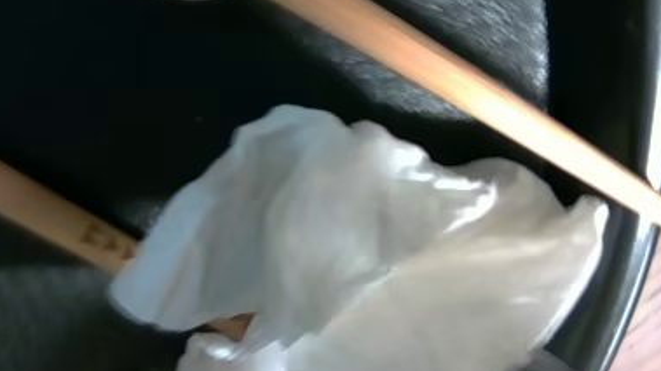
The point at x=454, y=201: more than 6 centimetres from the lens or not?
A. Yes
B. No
A.

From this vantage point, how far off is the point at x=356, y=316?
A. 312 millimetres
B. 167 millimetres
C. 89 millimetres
C.

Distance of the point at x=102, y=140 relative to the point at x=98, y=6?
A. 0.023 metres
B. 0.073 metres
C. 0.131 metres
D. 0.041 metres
A.

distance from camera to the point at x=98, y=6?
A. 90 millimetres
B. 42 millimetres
A.

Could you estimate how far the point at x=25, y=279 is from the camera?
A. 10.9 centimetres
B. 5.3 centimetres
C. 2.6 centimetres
A.

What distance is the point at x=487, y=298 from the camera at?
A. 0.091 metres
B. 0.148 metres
A.

